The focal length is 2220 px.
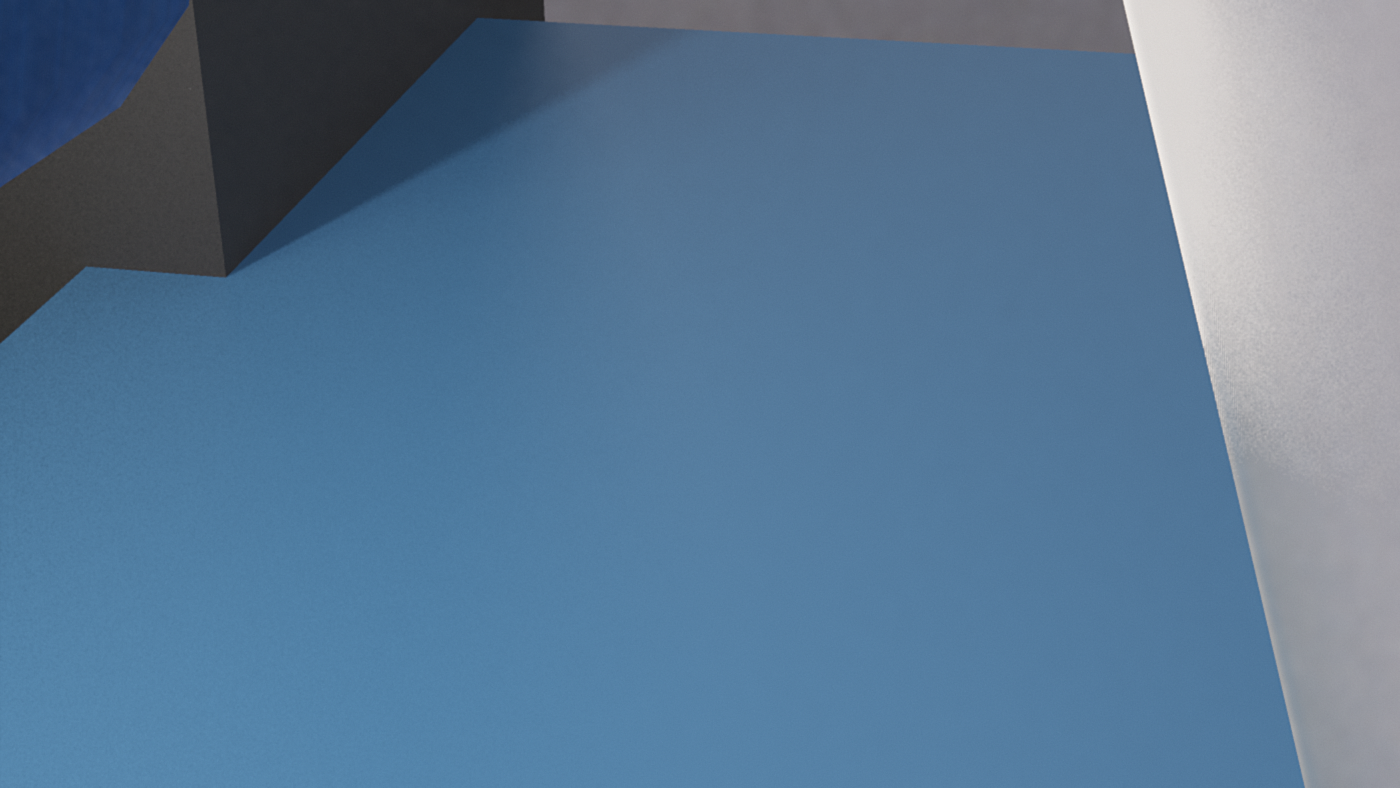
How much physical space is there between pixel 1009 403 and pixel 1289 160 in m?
0.672

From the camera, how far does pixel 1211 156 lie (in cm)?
27.9

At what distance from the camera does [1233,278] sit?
28.6cm

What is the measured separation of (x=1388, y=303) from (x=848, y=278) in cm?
78.3

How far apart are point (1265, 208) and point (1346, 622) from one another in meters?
0.061

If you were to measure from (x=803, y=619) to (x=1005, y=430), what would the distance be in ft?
0.544

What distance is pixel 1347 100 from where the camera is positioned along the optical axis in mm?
262

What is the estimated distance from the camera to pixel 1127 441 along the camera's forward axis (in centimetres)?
90.7

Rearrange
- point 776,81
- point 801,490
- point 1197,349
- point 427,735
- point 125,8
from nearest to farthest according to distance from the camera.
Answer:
point 125,8 < point 427,735 < point 801,490 < point 1197,349 < point 776,81

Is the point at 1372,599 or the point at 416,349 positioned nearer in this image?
the point at 1372,599

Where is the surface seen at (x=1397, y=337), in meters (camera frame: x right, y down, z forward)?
(0.086, -0.007, 0.273)

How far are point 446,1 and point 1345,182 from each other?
3.707 ft

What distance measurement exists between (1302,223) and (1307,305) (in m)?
0.011

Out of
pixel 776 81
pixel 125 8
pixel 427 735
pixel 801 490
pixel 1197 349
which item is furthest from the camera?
pixel 776 81

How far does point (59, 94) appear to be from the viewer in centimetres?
24.2

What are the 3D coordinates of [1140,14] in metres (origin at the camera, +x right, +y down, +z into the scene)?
(0.056, -0.048, 0.283)

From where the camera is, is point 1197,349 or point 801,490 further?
point 1197,349

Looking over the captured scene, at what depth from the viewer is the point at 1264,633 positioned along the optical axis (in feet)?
2.563

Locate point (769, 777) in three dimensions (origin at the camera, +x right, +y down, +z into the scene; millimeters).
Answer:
(22, 123, 712)

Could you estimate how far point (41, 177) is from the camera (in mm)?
1059

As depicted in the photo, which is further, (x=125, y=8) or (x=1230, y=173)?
(x=1230, y=173)

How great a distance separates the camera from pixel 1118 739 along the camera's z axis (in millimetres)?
727

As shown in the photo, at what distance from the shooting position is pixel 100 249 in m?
1.071
